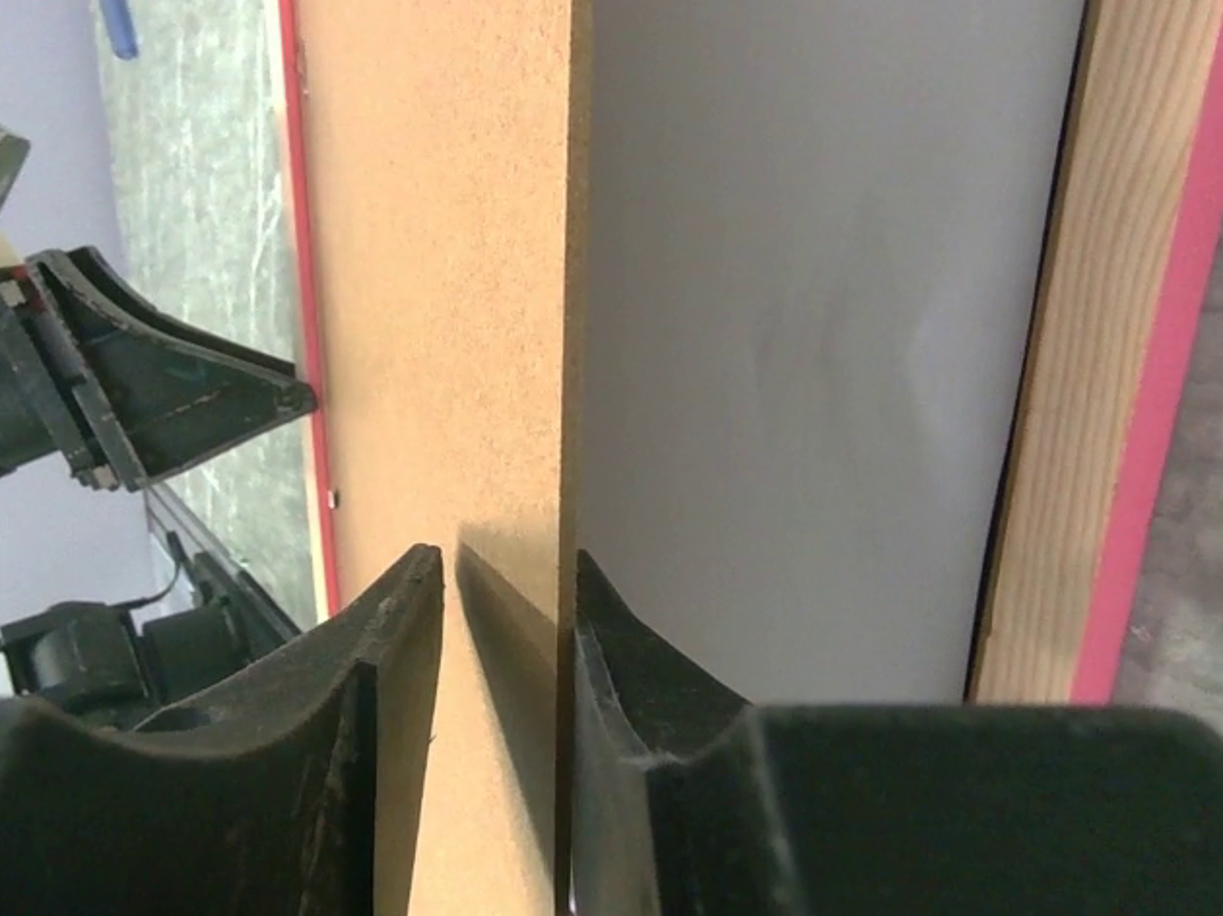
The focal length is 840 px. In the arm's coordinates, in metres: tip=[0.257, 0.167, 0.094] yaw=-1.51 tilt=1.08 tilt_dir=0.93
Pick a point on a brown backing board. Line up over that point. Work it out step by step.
Brown backing board: pixel (1099, 245)
Where the gripper would land: (497, 565)
Offset right in the picture ≈ 0.054 m
Offset up in the picture ≈ 0.055 m
Picture right, in the arm's axes = (cos(yaw), sin(yaw)) = (cos(-1.51), sin(-1.51)) = (0.061, -0.998)
Picture up, in the arm's axes = (-sin(yaw), cos(yaw)) = (0.998, 0.061)
Move = offset right × picture right + offset up × picture up = 0.054 × (0.061, -0.998) + 0.055 × (0.998, 0.061) = (0.058, -0.051) m
Goal = tip + move = (0.257, 0.167) + (0.058, -0.051) = (0.315, 0.116) m
Length of the move = √(0.058² + (-0.051)²) = 0.077 m
Lined up before the move (within 0.02 m)? 0.077 ≥ 0.02, so no
